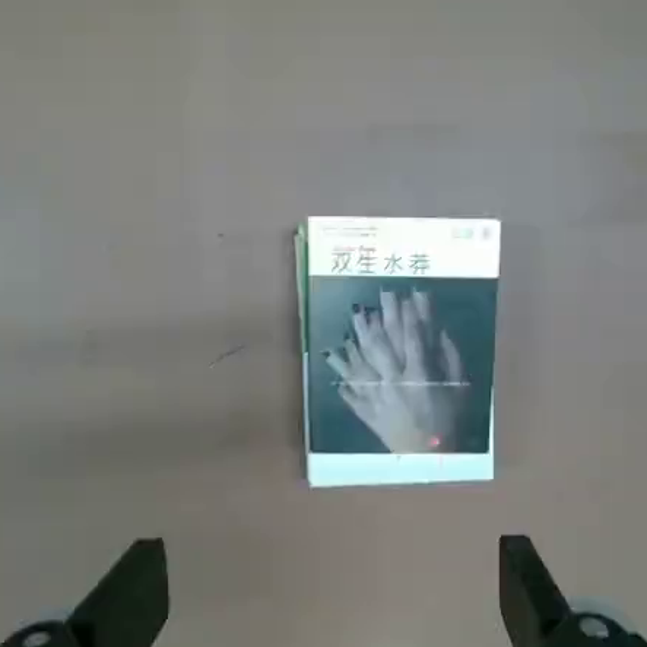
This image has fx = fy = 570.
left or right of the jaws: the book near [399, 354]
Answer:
Pretty sure it's right.
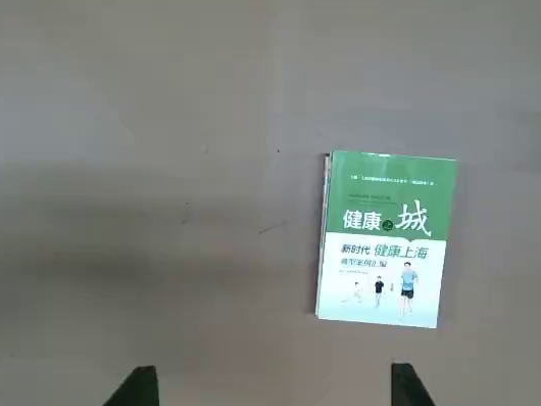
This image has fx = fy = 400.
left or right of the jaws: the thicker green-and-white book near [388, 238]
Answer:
Pretty sure it's right.
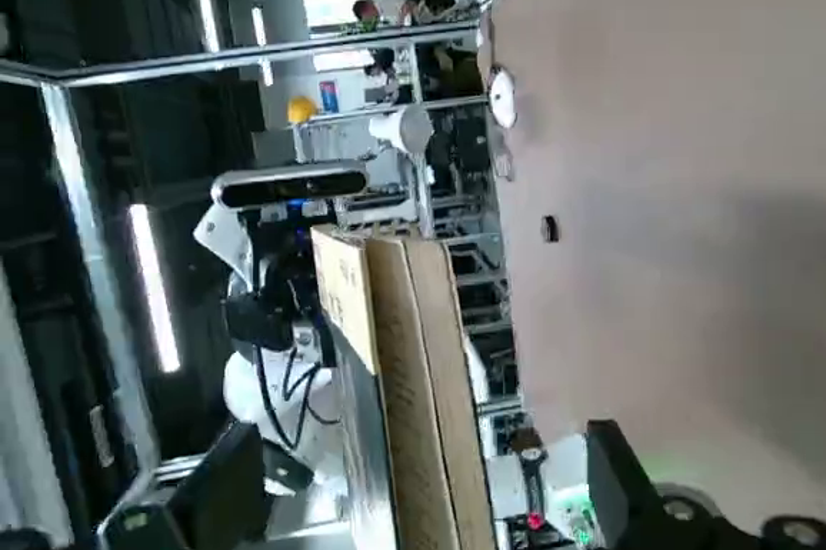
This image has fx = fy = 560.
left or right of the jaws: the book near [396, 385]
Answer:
Pretty sure it's left.
